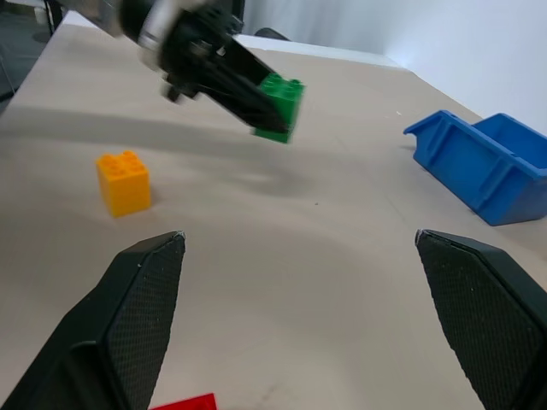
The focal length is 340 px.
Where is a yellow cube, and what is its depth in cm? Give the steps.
Location: (125, 180)
Endpoints: (119, 153), (130, 214)
Size in pixels = sqrt((130 - 119)^2 + (214 - 153)^2) = 62 px
Physical size: about 4.9 cm
Depth = focal length * physical size / size in pixels = 340 * 4.9 / 62 = 26.9 cm
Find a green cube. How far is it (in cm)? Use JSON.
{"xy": [279, 105], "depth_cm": 27.0}
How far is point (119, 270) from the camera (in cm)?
7.1
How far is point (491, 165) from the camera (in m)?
0.379
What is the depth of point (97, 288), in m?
0.067
